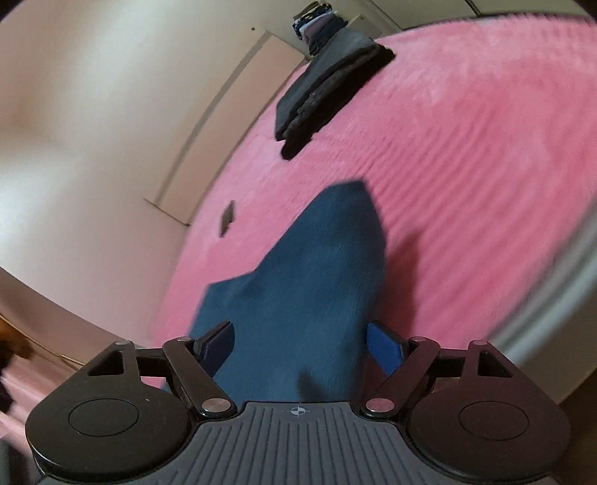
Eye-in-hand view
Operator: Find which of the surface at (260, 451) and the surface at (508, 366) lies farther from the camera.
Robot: the surface at (508, 366)
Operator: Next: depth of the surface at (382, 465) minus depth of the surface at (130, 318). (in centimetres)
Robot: -124.8 centimeters
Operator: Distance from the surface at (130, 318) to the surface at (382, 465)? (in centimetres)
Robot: 154.1 centimeters
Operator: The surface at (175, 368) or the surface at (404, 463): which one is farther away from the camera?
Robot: the surface at (175, 368)
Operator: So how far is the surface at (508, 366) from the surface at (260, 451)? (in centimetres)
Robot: 7.7 centimeters
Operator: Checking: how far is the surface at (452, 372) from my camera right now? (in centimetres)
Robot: 8.2 centimeters
